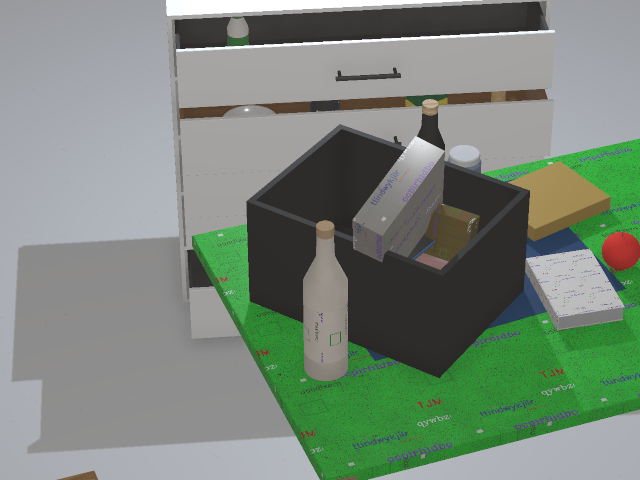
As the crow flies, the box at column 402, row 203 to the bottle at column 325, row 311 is 0.7 ft.
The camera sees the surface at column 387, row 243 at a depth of 11.3 ft.
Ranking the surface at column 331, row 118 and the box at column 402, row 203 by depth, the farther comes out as the surface at column 331, row 118.
